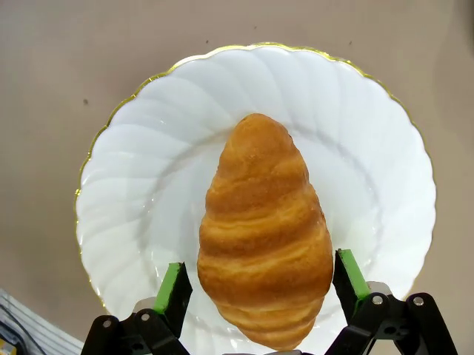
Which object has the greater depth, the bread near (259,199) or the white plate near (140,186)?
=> Checking the bread near (259,199) against the white plate near (140,186), the farther from the camera turns out to be the white plate.
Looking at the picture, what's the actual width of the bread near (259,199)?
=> Edge to edge, the bread near (259,199) spans 6.2 cm.
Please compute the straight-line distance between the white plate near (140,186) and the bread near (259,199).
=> The actual distance between the white plate near (140,186) and the bread near (259,199) is close to 6.4 cm.
